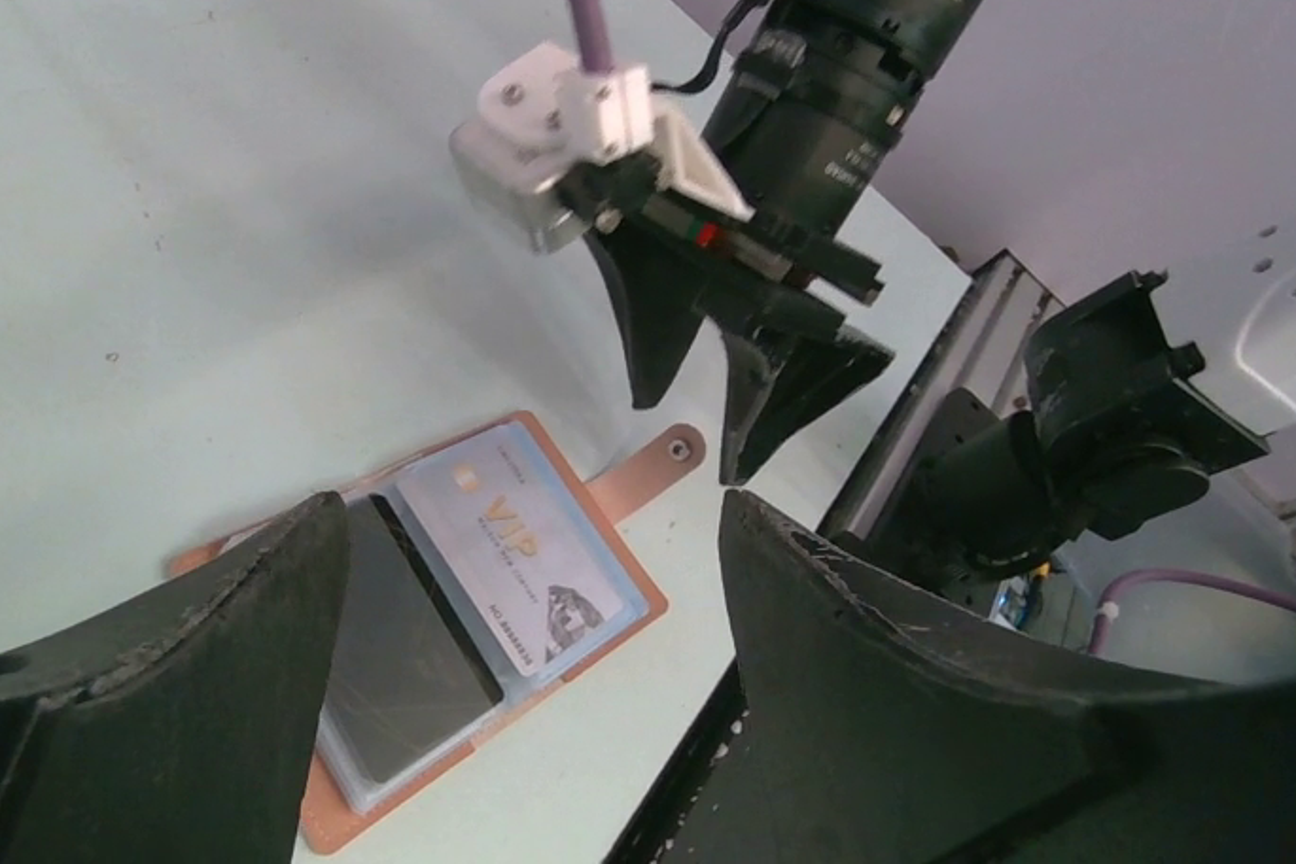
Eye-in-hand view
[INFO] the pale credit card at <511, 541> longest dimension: 8.8 cm
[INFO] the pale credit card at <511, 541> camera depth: 31.0 cm
